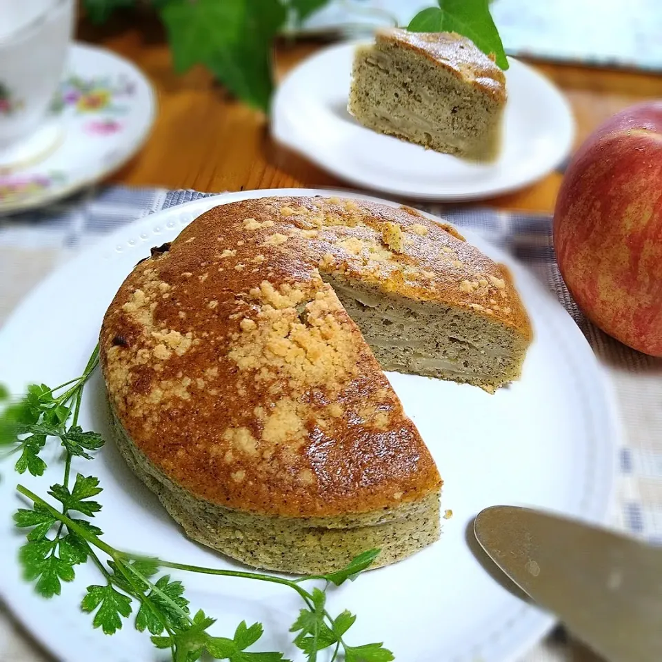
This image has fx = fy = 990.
**Question:** What size is the white saucer at x=408, y=162 along its longest edge?
**Answer:** 13.2cm

**Question:** What's the distance to the white saucer at x=408, y=162 from the camera position?
**Answer:** 42.4cm

